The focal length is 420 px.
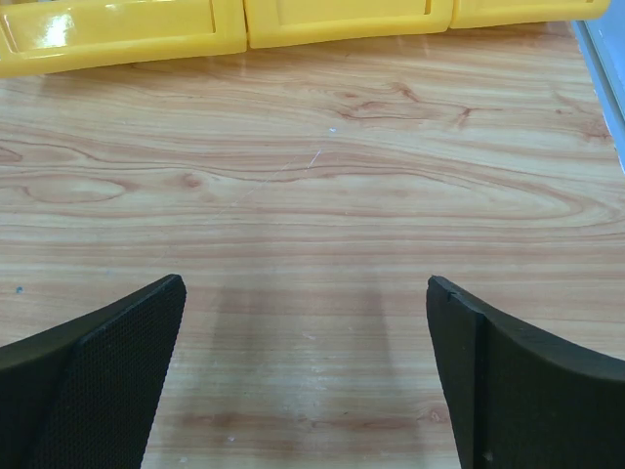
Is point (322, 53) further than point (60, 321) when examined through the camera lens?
Yes

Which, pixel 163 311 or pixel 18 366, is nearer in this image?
pixel 18 366

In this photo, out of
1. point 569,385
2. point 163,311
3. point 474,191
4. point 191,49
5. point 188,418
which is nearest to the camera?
point 569,385

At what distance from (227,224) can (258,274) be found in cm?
3.0

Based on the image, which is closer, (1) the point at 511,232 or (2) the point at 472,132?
(1) the point at 511,232

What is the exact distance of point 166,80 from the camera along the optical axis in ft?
0.771

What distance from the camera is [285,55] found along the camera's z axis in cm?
25.5

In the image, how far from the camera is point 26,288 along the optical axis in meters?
0.181

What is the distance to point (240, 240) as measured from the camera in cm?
20.4

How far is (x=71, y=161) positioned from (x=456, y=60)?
0.786ft

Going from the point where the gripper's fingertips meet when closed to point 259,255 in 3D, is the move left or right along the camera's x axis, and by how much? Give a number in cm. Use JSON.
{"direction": "left", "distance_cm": 2.3}

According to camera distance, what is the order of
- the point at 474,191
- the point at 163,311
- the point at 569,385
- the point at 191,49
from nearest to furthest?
1. the point at 569,385
2. the point at 163,311
3. the point at 191,49
4. the point at 474,191

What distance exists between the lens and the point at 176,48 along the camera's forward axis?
20.8cm

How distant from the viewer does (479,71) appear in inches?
10.85

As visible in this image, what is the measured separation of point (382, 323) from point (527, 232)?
0.335ft

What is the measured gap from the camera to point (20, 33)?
18.6cm

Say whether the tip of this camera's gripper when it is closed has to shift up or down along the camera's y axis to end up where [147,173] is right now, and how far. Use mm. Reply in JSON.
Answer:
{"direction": "up", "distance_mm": 49}

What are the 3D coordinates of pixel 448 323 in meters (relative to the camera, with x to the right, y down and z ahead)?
(0.040, 0.026, 0.123)

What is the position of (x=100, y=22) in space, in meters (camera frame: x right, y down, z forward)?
(-0.098, -0.097, 0.193)

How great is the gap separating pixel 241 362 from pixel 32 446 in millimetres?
111

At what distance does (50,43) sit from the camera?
0.628ft

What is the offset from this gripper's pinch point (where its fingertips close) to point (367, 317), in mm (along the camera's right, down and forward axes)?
(29, 20, 48)

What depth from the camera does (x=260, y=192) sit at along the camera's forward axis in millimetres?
215

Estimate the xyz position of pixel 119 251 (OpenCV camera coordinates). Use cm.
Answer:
(-8.8, 0.8, 19.3)

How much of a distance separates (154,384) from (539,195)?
8.83 inches

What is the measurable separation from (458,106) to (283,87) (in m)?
0.109

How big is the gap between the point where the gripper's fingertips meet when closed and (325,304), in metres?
0.051
